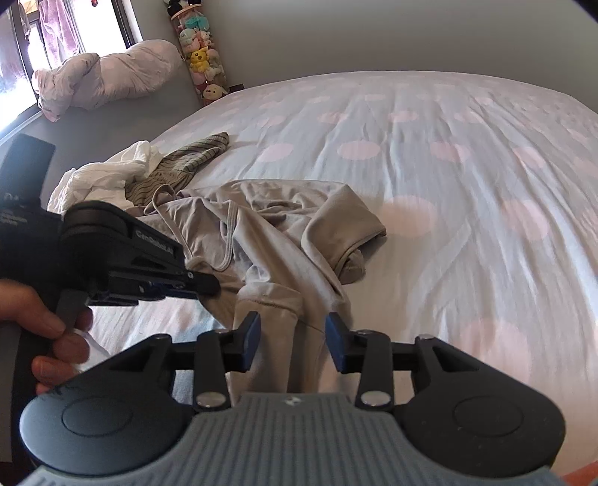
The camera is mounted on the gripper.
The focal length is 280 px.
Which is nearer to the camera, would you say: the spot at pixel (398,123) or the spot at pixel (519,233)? the spot at pixel (519,233)
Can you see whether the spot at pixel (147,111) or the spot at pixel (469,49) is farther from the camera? the spot at pixel (147,111)
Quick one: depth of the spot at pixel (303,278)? roughly 8.2 in
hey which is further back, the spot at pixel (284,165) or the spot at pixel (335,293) the spot at pixel (284,165)
